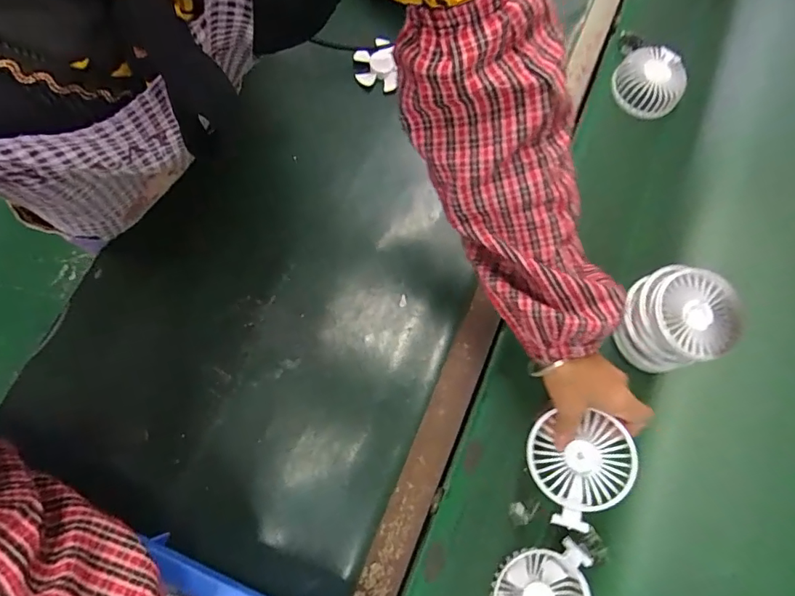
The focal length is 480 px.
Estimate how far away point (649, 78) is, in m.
0.630
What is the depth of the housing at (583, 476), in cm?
43.7
